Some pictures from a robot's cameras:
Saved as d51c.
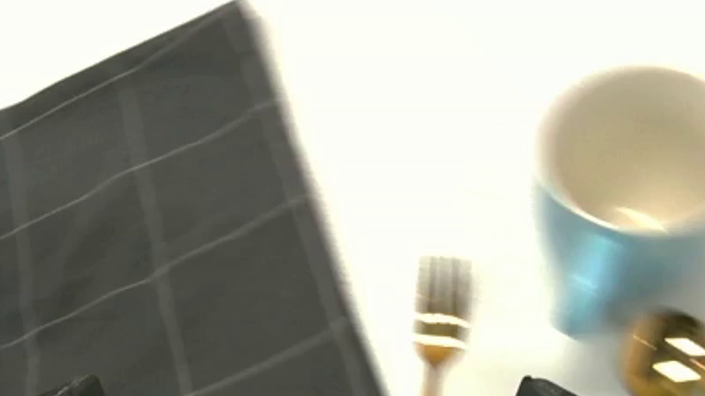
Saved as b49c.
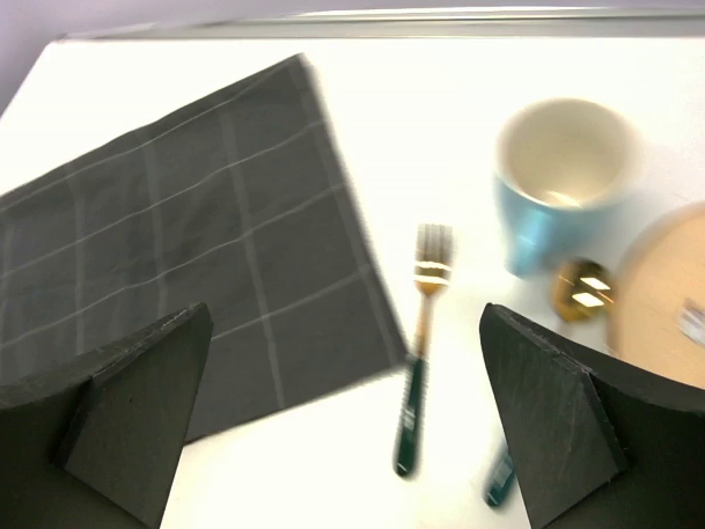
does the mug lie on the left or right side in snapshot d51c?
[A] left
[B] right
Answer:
[B]
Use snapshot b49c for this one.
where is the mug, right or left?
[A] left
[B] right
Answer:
[B]
